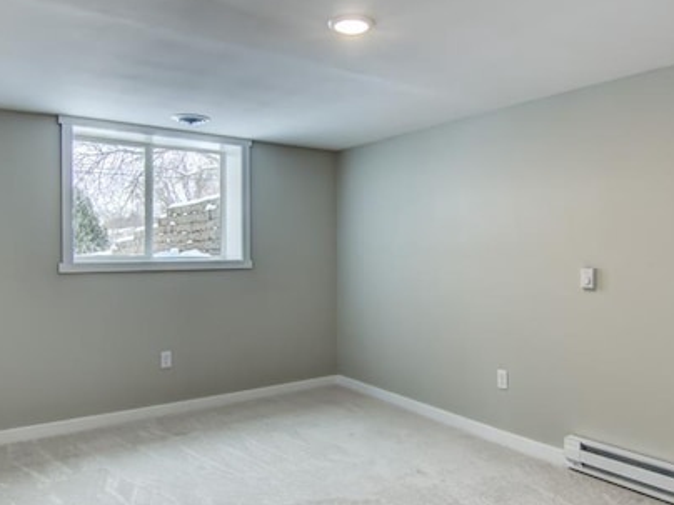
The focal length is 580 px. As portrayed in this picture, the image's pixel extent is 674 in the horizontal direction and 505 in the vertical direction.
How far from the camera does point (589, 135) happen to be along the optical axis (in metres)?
3.11

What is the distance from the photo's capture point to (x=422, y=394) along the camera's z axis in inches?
168

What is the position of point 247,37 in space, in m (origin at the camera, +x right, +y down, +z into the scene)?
(-0.37, -0.89, 2.44)

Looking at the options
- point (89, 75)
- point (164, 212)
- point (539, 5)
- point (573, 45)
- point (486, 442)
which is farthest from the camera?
point (164, 212)

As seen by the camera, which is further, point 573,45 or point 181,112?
point 181,112

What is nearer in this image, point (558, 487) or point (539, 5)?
point (539, 5)

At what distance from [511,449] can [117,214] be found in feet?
10.3

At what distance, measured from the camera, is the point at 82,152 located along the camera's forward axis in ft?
13.6

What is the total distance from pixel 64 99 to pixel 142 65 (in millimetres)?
928

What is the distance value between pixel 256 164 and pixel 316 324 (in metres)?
1.48

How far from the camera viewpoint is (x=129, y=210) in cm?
432

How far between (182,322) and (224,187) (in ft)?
3.83

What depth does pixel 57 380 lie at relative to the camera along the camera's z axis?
155 inches

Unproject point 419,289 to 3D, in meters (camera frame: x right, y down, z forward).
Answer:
(0.62, 0.28, 4.29)

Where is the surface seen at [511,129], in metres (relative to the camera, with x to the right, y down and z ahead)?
(1.08, -0.76, 3.55)

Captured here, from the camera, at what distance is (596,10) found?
83.6 inches

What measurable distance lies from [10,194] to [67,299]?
759 millimetres

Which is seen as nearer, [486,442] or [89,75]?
[89,75]

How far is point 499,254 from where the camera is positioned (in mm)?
3632

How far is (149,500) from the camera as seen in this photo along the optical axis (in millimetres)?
2824

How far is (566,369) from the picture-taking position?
10.6ft

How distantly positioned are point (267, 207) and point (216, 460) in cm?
217

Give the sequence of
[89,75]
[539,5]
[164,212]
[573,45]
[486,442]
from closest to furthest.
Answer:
[539,5] < [573,45] < [89,75] < [486,442] < [164,212]
